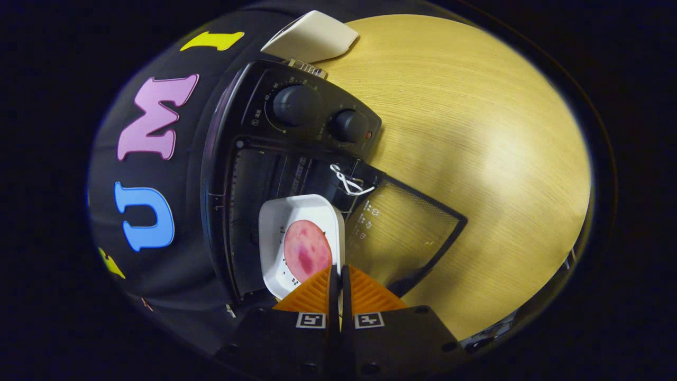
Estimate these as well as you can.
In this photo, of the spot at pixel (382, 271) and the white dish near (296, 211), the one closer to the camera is the white dish near (296, 211).
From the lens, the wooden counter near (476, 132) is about 148 mm away.
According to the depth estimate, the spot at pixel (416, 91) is 188 mm from the camera.
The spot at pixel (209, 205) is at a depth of 101 mm.
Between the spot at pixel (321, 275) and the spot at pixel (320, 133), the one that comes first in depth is the spot at pixel (321, 275).
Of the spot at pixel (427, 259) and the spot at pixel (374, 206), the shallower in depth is the spot at pixel (427, 259).
